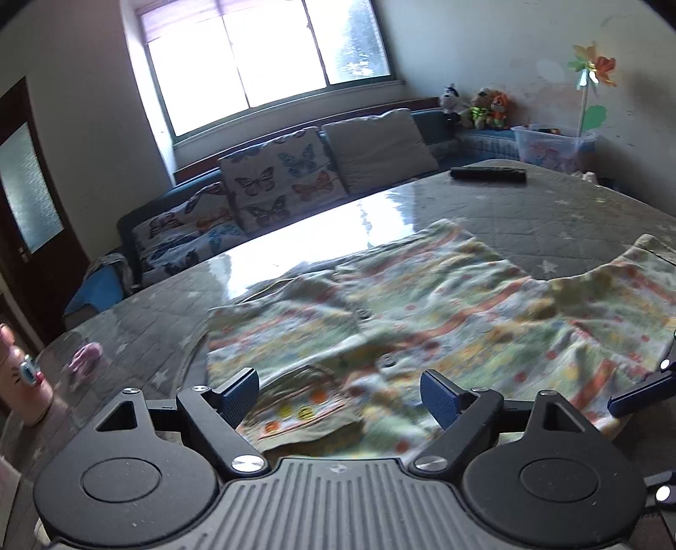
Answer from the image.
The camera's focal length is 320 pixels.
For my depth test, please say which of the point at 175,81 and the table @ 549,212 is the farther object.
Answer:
Looks like the point at 175,81.
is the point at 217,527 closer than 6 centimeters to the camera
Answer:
Yes.
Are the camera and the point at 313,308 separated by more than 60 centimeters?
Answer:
No.
